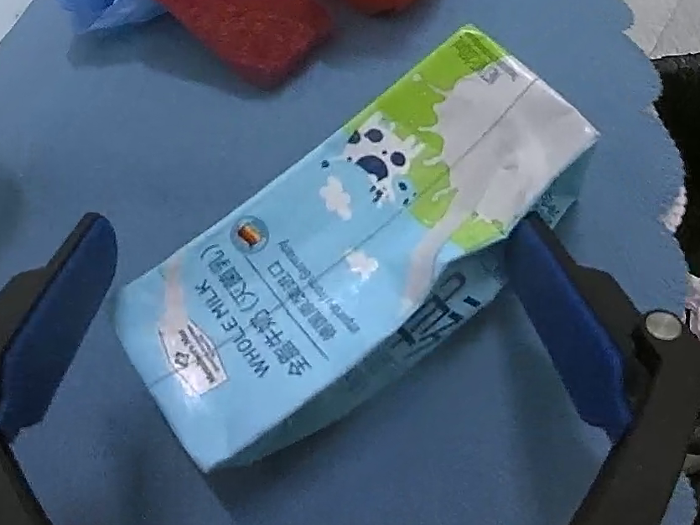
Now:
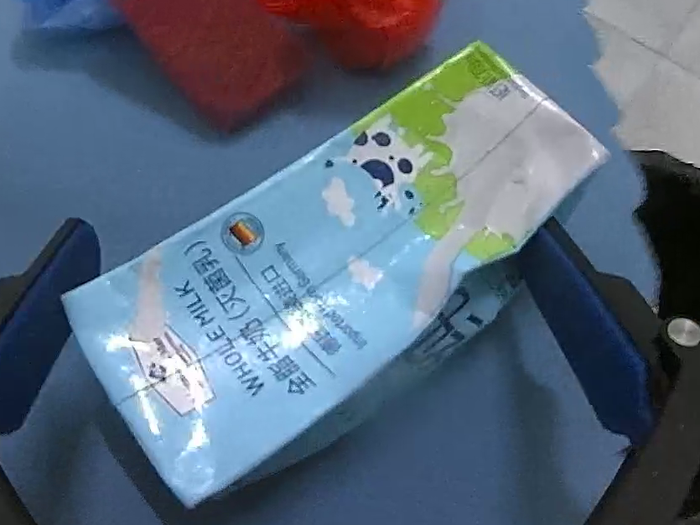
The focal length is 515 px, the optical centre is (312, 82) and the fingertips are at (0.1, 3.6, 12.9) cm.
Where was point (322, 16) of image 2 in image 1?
out of view
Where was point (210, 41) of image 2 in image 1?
[241, 13]
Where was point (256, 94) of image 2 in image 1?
[290, 51]
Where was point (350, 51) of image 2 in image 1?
out of view
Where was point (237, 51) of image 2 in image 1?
[266, 17]
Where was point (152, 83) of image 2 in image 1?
[197, 59]
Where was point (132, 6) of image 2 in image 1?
out of view
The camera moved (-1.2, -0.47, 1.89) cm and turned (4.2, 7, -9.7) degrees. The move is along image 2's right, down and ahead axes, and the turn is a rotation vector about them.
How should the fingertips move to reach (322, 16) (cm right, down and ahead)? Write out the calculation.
Match in image 1: out of view, so can't triangulate
Estimated depth ≈ 16.5 cm
Right of the camera = (x - centre x) × depth / focal length = (322 - 312) × 16.5 / 515 = 0.3 cm
Down from the camera = (y - centre y) × depth / focal length = (16 - 82) × 16.5 / 515 = -2.1 cm
Offset = (right, down, depth) - fingertips = (0.3, -2.1, 16.5) - (0.1, 3.6, 12.9) = (0.2, -5.7, 3.6) cm
Between the fingers? no
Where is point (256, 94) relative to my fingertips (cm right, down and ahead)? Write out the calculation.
Match in image 1: (290, 51)
Lens distortion: small
Without the rotation = (290, 51) rotated by (-4.2, -7, 9.7) degrees = (229, 80)
Disparity in x = 229 - 256 = -27 px
Pixels from centre = 229 - 312 = -83 px
Depth = (focal length × move right - pixels from centre × move ahead) / disparity = (515 × (-1.2) - (-83) × 1.89) / (-27) = (-618 - (-156.87)) / (-27) = -461.13 / (-27) = 17.1 cm
Right of the camera = (x - centre x) × depth / focal length = (256 - 312) × 17.1 / 515 = -1.9 cm
Down from the camera = (y - centre y) × depth / focal length = (94 - 82) × 17.1 / 515 = 0.4 cm
Offset = (right, down, depth) - fingertips = (-1.9, 0.4, 17.1) - (0.1, 3.6, 12.9) = (-2.0, -3.2, 4.2) cm
Between the fingers? no
